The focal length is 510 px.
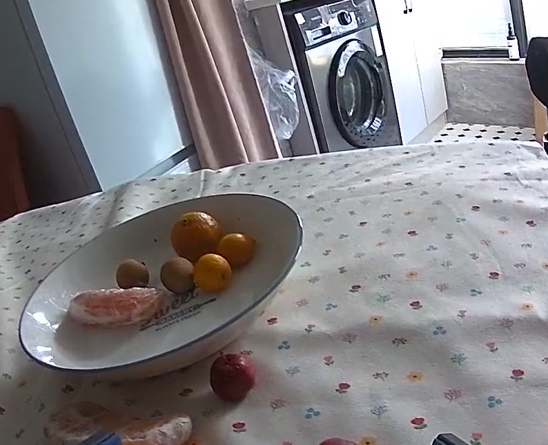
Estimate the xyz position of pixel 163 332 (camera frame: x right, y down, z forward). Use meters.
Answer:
(-0.072, 0.071, 0.324)

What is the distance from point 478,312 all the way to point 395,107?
6.780 feet

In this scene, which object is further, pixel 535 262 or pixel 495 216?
pixel 495 216

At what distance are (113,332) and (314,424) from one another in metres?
0.17

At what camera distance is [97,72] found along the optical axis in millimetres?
1118

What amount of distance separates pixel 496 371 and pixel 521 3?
2.66m

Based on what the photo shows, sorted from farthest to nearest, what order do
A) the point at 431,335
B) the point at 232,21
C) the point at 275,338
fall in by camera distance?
the point at 232,21, the point at 275,338, the point at 431,335

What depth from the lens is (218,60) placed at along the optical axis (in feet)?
4.39

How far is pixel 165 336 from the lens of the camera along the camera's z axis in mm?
319

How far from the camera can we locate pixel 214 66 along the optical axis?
1.30 metres

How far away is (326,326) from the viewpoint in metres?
0.29

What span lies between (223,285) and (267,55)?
1444 millimetres

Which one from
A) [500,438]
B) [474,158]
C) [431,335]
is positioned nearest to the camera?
[500,438]

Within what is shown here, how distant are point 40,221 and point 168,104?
2.358ft

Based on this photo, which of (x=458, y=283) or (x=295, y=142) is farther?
(x=295, y=142)

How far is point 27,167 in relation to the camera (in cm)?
125.4

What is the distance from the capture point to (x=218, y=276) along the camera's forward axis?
13.48 inches

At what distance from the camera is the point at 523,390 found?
0.21 meters

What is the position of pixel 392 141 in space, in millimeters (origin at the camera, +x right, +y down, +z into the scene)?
(510, -362, 2192)

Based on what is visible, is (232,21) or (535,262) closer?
(535,262)

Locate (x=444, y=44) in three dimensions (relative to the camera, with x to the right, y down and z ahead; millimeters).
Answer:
(925, -1012, 2622)

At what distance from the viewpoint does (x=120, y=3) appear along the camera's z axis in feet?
3.77

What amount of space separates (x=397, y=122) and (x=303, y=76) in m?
0.68
